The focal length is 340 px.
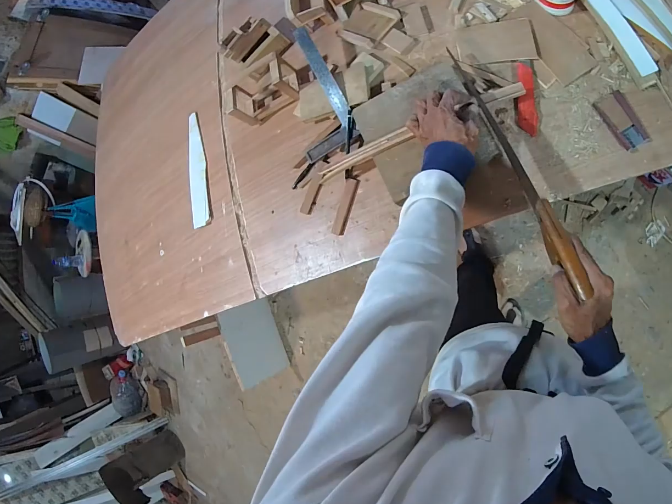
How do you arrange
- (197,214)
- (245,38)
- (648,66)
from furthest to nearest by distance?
(197,214)
(245,38)
(648,66)

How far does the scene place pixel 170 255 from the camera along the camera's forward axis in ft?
2.775

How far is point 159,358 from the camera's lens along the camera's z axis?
2.237m

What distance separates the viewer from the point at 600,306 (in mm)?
284

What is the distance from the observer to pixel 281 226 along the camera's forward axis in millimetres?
668

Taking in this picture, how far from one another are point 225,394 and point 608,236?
2154 mm

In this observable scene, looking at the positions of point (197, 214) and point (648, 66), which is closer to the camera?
point (648, 66)

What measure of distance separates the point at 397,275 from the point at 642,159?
18.15 inches

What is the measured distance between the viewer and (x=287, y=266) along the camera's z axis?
0.657m

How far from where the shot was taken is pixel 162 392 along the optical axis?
2125 mm

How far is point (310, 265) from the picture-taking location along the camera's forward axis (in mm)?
637

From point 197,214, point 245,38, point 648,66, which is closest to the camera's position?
point 648,66

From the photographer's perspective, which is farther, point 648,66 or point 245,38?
point 245,38

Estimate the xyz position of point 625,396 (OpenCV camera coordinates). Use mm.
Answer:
(328, 174, 259)

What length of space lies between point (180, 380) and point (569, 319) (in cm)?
240.5

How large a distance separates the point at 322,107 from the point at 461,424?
1.799 feet

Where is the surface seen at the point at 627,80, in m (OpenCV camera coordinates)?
(0.475, -0.313, 0.360)

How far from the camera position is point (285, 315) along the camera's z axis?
1.608 meters

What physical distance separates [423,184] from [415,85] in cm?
22.2

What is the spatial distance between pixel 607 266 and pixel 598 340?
3.256 feet

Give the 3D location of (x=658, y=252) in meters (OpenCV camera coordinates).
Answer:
(1.241, -0.013, 0.874)

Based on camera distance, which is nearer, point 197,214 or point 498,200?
point 498,200

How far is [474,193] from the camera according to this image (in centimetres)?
49.9
